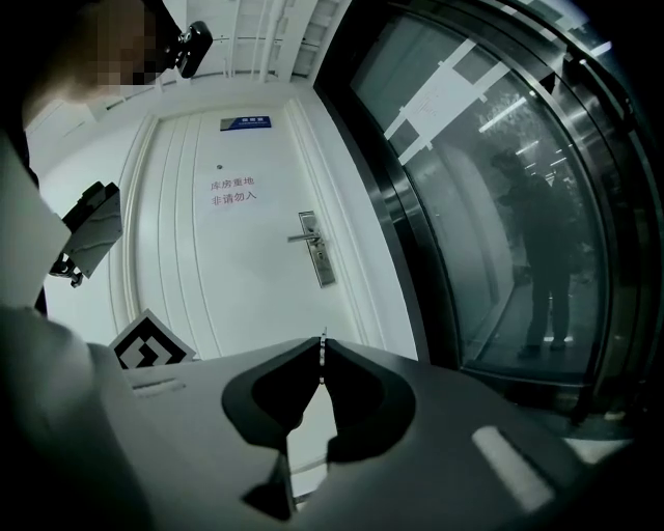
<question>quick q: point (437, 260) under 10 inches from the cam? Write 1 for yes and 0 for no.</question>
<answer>0</answer>
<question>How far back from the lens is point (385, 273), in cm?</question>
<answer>about 70.7 centimeters</answer>
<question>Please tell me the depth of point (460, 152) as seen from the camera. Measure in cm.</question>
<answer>about 42.1 centimeters</answer>
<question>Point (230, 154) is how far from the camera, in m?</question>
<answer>about 0.586 meters</answer>
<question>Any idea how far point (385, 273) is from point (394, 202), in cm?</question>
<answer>about 36.5 centimeters</answer>
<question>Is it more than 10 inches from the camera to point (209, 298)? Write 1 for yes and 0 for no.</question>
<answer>1</answer>
